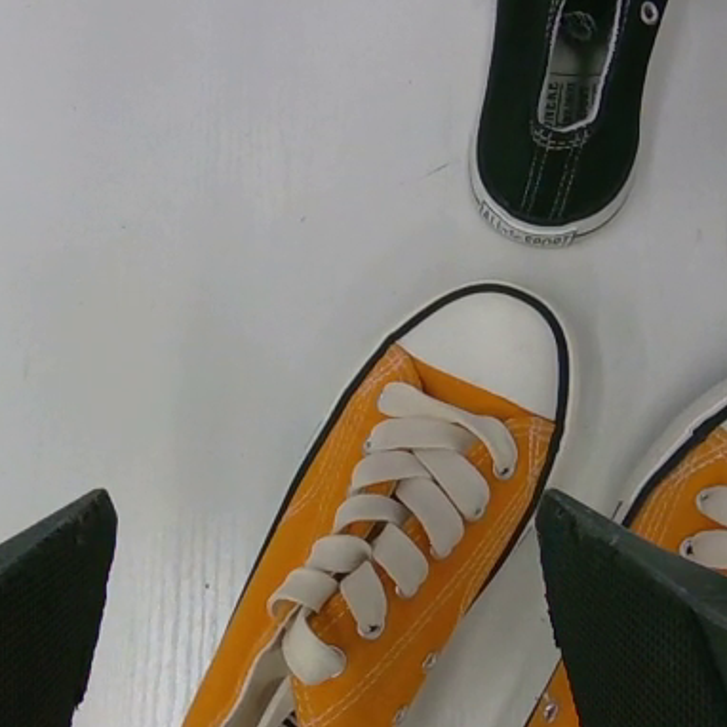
In image coordinates where x increases rightward, what sign, positive or negative, does the horizontal displacement from the orange shoe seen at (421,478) to the black canvas sneaker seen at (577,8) have?
Positive.
After flipping this image so left swaps with right, is the black canvas sneaker on the right or left?
Left.
